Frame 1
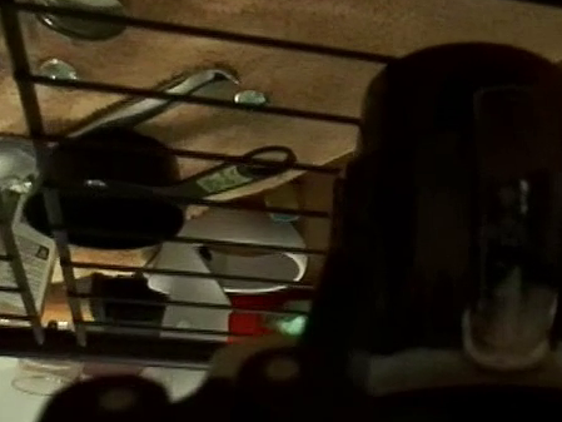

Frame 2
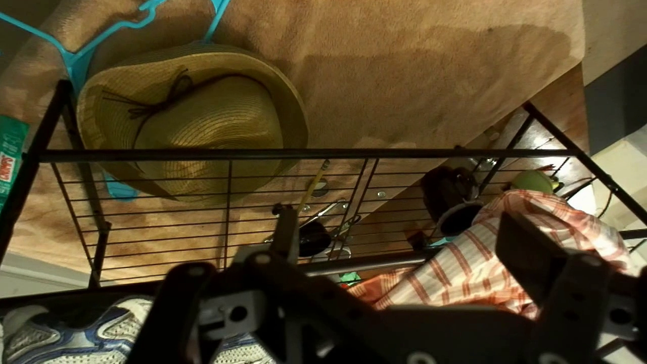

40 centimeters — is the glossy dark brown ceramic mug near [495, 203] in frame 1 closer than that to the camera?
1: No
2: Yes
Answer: 2
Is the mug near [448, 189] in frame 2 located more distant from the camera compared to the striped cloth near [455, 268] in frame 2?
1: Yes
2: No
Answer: 1
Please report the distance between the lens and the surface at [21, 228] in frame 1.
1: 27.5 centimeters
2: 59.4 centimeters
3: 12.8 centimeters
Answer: 2
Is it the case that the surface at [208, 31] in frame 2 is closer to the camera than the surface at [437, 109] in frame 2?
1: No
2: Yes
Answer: 2
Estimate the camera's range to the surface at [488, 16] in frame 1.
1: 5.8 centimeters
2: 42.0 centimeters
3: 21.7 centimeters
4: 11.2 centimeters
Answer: 2
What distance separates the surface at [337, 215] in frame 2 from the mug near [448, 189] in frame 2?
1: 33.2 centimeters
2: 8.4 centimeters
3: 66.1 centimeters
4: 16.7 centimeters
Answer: 1
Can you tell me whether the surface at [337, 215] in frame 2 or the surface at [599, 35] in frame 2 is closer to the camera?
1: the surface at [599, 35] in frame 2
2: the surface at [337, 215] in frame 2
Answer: 2
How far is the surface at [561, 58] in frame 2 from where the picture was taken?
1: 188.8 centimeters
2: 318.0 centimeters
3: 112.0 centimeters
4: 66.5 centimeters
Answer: 4
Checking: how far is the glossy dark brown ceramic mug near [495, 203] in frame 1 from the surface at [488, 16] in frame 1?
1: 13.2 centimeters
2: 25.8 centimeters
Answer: 2
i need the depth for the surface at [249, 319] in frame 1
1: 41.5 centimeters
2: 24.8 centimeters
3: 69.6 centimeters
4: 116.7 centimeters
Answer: 3
